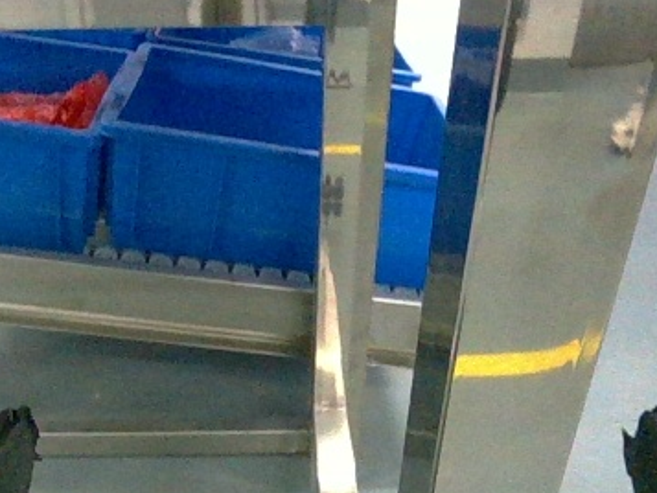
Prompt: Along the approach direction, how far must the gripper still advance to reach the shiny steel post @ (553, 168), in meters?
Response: 0.073 m

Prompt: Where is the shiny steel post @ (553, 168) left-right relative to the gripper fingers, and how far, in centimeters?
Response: Right by 5.3 cm

